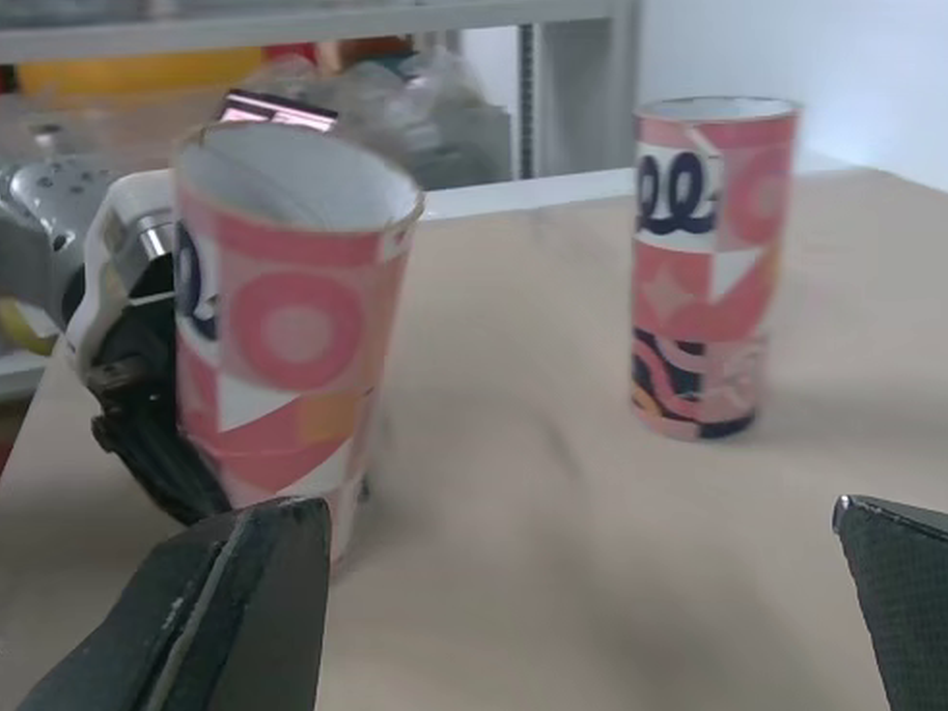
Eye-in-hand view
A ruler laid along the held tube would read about 12 cm.
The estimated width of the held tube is 6 cm.
